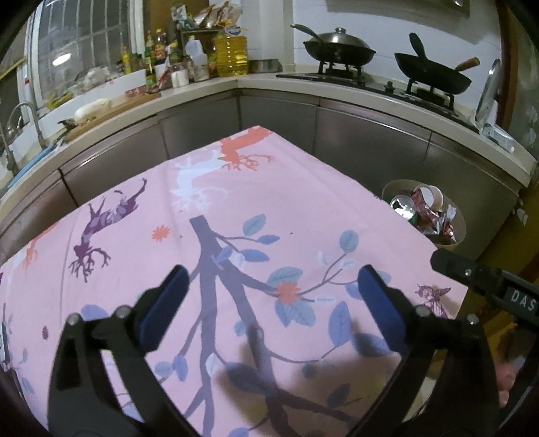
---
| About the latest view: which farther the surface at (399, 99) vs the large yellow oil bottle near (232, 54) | large yellow oil bottle near (232, 54) |
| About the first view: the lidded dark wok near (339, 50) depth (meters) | 0.560 |
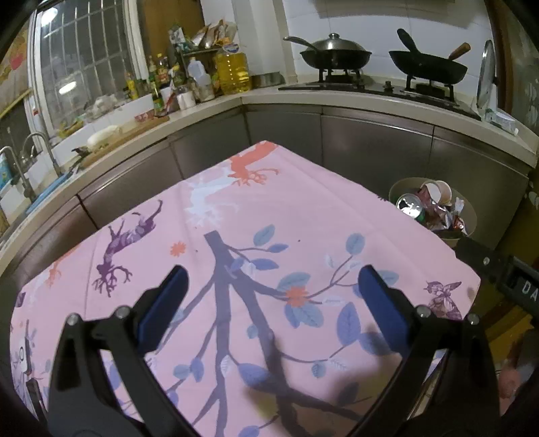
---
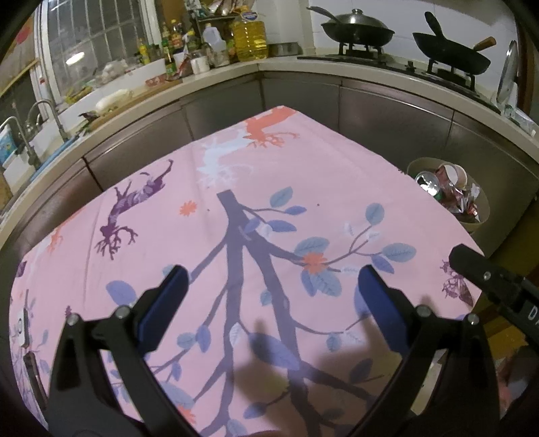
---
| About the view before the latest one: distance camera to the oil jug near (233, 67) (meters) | 0.876 |
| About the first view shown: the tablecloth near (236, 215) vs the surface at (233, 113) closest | tablecloth near (236, 215) |
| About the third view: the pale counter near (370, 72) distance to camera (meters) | 0.454 |
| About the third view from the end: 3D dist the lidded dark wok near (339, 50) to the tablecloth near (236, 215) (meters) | 0.718 |
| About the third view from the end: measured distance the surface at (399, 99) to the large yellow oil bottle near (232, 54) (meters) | 0.824 |
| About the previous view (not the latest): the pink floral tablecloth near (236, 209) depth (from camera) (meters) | 0.363 |
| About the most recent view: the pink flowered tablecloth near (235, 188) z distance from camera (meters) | 0.315 |
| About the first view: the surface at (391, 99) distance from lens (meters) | 0.455 |
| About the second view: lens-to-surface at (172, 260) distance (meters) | 0.288 |
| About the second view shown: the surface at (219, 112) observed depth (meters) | 0.756 |
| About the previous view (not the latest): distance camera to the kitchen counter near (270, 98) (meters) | 0.722 |
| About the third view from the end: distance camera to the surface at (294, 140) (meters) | 0.754 |
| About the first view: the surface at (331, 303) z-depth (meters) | 0.205 |
